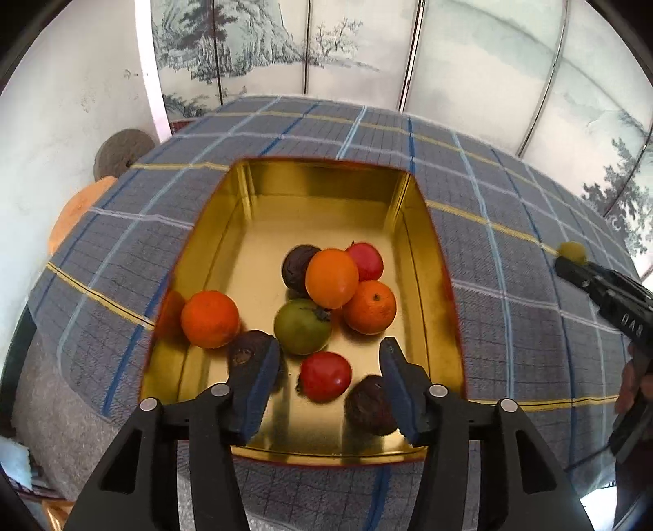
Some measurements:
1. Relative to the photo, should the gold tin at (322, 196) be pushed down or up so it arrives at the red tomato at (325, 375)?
down
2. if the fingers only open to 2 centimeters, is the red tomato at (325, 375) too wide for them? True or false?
True
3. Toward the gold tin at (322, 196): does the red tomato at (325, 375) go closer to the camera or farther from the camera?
farther
